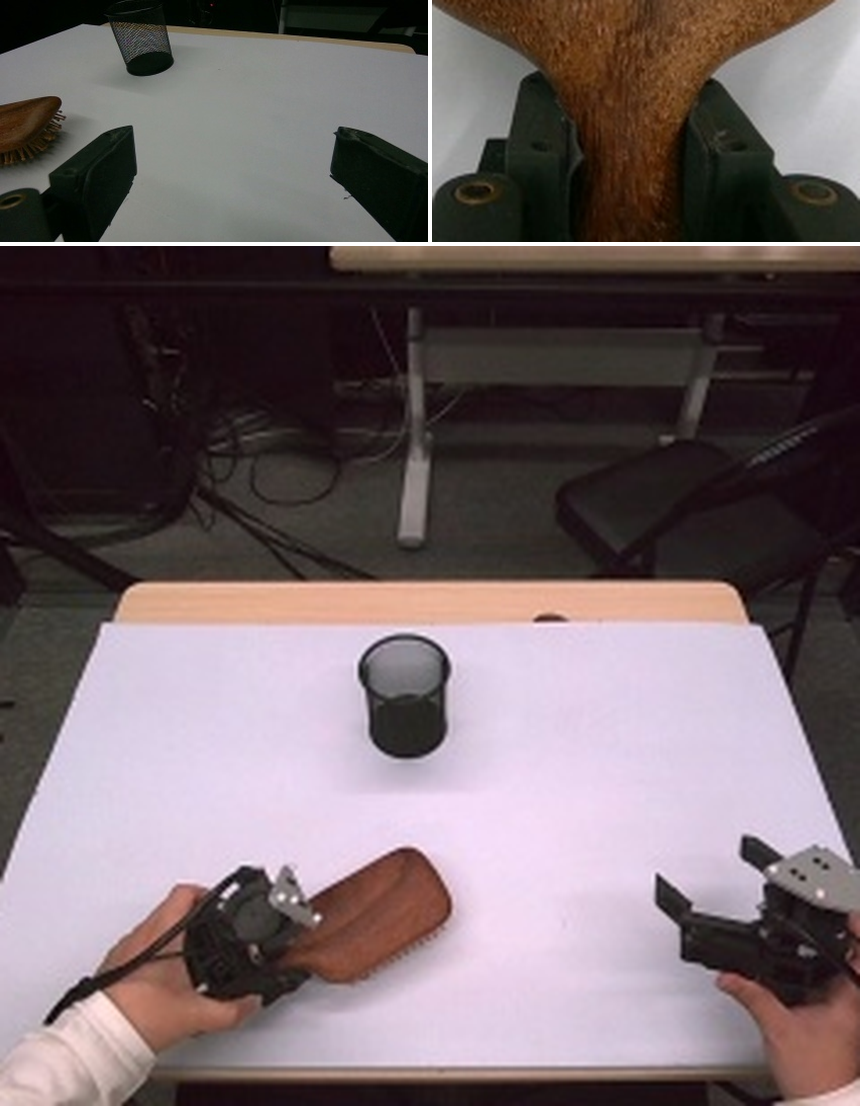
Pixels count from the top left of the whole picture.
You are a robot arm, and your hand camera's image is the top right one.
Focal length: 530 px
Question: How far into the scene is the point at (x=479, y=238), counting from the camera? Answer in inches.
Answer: approximately 2.4 inches

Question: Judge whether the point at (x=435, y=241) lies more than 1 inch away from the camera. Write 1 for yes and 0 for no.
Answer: 1

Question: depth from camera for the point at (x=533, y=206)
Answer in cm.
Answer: approximately 7.7 centimetres

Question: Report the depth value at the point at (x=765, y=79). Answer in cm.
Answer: approximately 11.6 centimetres

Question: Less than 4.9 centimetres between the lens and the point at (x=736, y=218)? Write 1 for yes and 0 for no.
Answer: 0

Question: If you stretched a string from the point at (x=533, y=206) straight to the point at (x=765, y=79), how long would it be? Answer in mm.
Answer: approximately 61 millimetres

